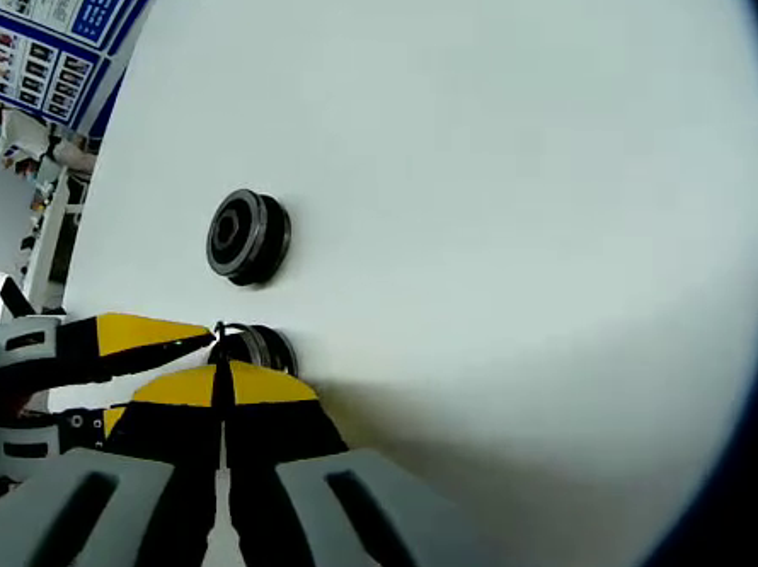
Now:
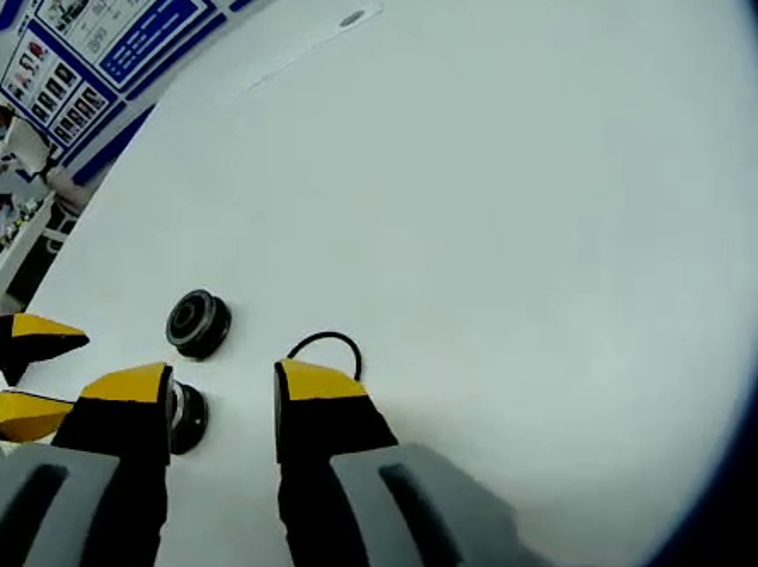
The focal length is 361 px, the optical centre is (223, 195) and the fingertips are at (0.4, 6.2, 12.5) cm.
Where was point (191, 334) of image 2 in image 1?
[242, 253]
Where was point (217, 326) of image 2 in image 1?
[273, 233]
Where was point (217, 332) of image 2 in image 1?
[276, 242]
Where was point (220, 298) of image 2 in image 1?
[269, 195]
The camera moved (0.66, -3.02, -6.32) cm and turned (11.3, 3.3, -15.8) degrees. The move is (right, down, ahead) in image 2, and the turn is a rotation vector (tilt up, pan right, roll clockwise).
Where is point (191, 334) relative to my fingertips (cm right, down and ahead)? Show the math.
In image 1: (242, 253)
Lens distortion: small
Corrected for the turn = (242, 253) rotated by (-11.3, -3.3, 15.8) degrees = (194, 329)
Parallax in y = 329 - 334 = -5 px, too small to triangulate
Depth: about 20.5 cm
Right of the camera: about -1.9 cm
Down from the camera: about 8.3 cm
From the fingertips = (right, down, depth) - fingertips = (-1.9, 8.3, 20.5) - (0.4, 6.2, 12.5) = (-2.3, 2.1, 8.0) cm
Between the fingers? no
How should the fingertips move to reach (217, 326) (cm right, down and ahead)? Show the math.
In image 1: (273, 233)
Lens distortion: too large to triangulate
Depth: about 20.8 cm
Right of the camera: about -0.4 cm
Down from the camera: about 7.9 cm
From the fingertips = (right, down, depth) - fingertips = (-0.4, 7.9, 20.8) - (0.4, 6.2, 12.5) = (-0.8, 1.7, 8.3) cm
Between the fingers? no
